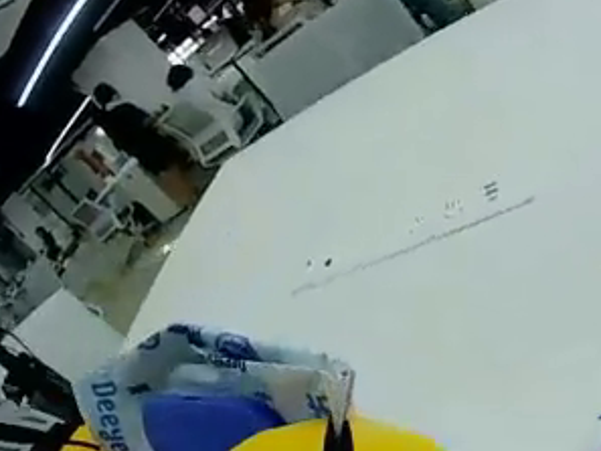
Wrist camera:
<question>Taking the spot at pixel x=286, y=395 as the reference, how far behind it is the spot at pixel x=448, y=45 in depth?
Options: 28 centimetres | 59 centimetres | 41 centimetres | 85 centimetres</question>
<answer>59 centimetres</answer>
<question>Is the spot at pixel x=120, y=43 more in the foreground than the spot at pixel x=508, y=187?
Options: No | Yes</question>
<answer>No</answer>
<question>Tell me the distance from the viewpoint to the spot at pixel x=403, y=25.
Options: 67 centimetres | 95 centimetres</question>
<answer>95 centimetres</answer>
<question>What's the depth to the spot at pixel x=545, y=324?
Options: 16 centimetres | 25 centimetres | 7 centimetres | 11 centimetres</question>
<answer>25 centimetres</answer>
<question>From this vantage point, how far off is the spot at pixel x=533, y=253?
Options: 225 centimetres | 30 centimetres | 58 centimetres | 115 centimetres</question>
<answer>30 centimetres</answer>
